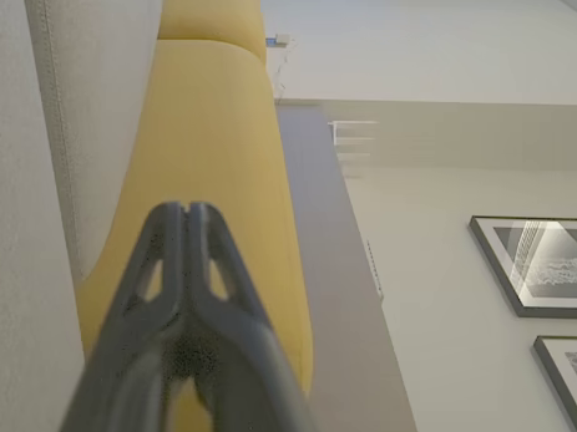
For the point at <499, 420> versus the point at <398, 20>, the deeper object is the point at <398, 20>.
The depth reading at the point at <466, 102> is 221 centimeters.
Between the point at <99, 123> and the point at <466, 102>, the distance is 172 centimeters.
